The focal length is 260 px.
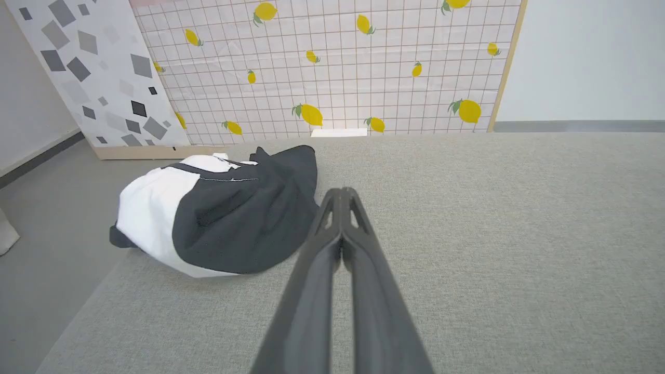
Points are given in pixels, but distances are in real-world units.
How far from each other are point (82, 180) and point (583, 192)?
1.719m

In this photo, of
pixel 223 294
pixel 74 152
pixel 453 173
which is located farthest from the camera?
pixel 74 152

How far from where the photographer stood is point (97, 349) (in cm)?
22.2

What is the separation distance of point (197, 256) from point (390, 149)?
0.329 metres

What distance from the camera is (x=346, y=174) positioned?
1.242 feet

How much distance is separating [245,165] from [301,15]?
70.6 centimetres

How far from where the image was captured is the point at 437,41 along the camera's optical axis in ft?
2.613

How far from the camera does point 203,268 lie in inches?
9.05

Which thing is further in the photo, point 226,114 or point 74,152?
point 74,152

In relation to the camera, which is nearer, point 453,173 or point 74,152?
point 453,173

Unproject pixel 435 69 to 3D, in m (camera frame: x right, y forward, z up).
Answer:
(0.353, 0.846, 0.361)

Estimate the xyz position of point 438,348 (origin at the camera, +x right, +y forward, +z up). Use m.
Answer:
(0.084, 0.192, -0.134)

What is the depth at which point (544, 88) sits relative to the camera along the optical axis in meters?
1.012

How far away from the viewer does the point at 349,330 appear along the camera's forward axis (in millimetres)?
207

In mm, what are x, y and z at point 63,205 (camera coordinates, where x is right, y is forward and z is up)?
(-1120, 1015, -121)

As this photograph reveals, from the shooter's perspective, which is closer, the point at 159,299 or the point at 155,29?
the point at 159,299

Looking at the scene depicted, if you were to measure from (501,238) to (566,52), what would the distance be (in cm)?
112.4

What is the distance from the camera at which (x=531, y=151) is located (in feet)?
1.279

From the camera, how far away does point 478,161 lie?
1.229 ft

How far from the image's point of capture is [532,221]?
0.272m

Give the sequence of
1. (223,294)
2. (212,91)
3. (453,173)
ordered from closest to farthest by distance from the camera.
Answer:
(223,294) < (453,173) < (212,91)

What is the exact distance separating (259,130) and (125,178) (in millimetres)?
663

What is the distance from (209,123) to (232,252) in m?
0.979
